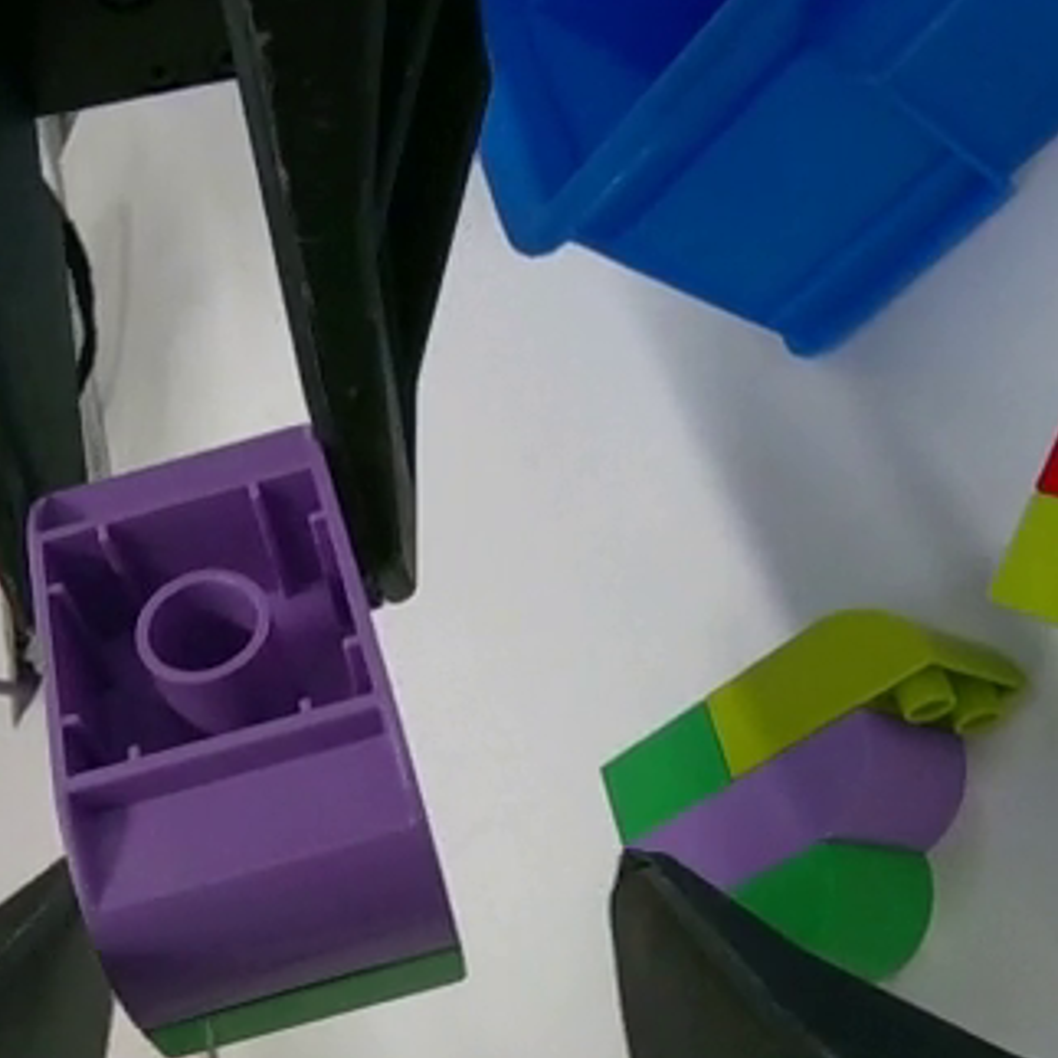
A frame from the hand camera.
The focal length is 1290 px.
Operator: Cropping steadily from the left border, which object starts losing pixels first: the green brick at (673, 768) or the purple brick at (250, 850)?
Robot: The purple brick
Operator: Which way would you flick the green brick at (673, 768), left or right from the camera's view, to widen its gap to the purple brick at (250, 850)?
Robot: Right
